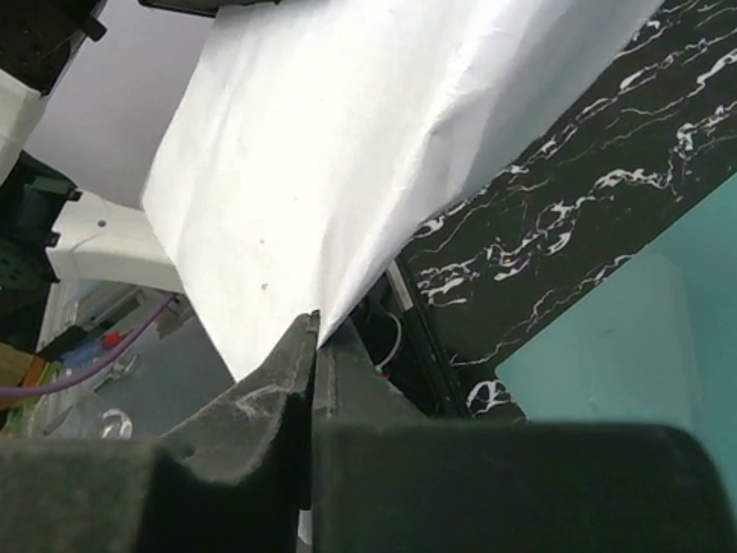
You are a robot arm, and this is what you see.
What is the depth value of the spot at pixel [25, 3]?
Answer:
31.4 cm
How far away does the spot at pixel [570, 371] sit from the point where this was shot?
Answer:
50.9 cm
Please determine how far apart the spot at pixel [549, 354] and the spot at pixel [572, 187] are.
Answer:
17.4 cm
